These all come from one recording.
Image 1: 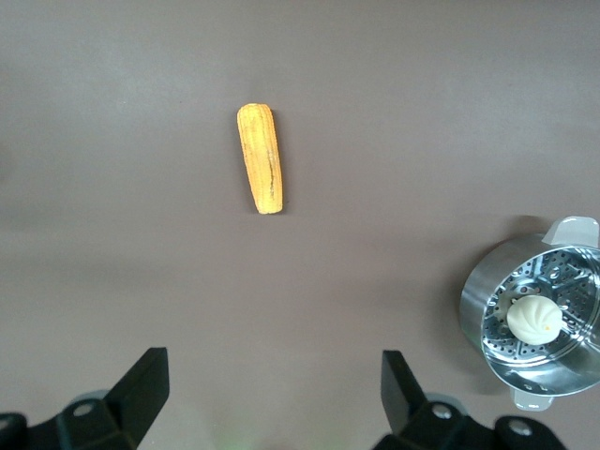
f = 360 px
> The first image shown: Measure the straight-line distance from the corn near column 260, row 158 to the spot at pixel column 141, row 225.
Approximately 22.3 centimetres.
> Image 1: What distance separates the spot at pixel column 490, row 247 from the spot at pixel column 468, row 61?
Approximately 28.5 centimetres.
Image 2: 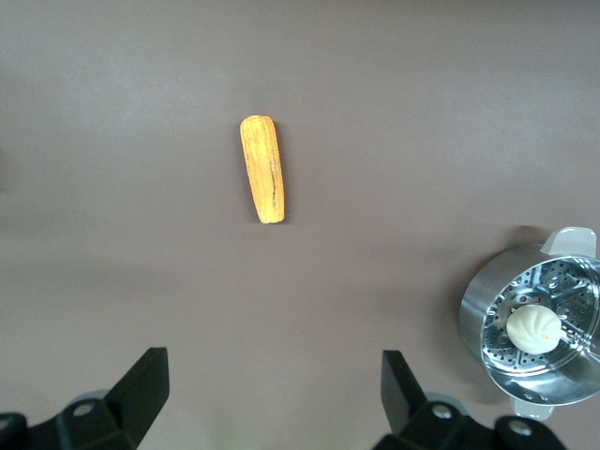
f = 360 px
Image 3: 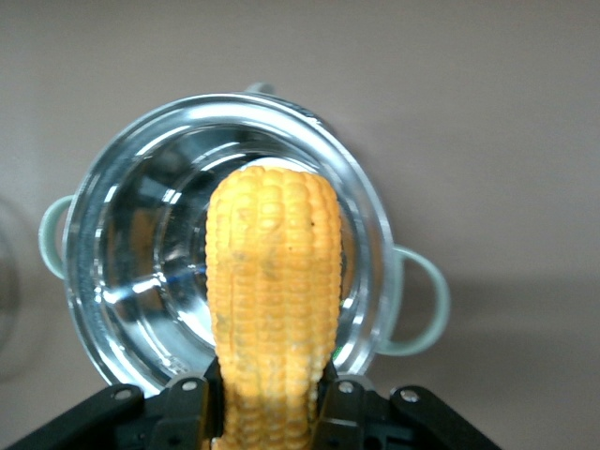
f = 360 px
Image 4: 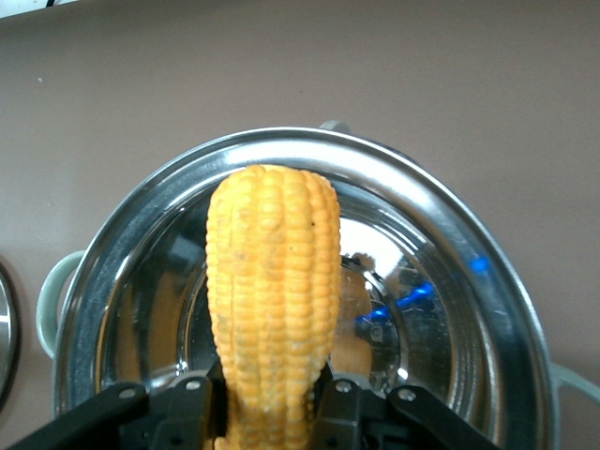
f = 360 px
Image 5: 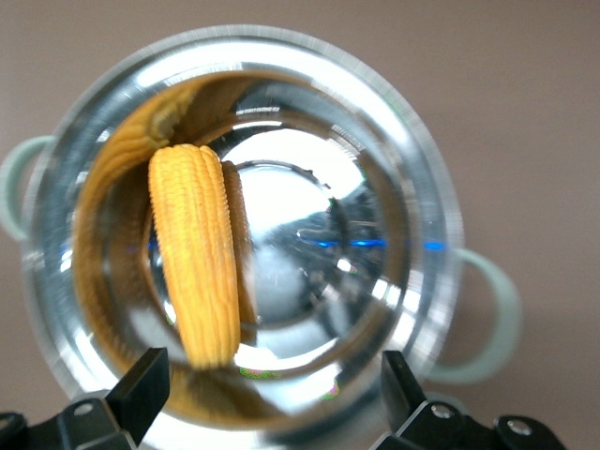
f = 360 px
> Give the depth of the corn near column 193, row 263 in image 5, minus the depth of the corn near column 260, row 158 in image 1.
-26.8 centimetres.
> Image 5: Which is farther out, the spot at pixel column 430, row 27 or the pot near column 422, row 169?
The spot at pixel column 430, row 27.
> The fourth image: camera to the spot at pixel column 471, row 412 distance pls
Approximately 16.6 centimetres.
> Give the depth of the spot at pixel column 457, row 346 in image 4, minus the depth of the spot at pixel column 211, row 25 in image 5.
-16.1 centimetres.
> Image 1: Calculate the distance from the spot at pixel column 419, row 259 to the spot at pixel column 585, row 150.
Approximately 29.8 centimetres.
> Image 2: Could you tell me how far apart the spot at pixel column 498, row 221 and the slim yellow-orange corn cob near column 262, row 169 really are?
Approximately 38.0 centimetres.
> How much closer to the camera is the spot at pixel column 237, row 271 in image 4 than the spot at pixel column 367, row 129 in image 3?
24.2 centimetres.
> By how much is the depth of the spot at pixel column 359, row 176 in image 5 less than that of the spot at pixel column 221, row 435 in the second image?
37.6 centimetres.
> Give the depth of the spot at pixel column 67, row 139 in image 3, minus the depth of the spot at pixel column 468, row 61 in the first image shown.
-9.3 centimetres.
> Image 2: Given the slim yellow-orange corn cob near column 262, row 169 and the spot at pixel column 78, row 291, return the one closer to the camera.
The slim yellow-orange corn cob near column 262, row 169.
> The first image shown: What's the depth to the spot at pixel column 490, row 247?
Approximately 57.9 centimetres.
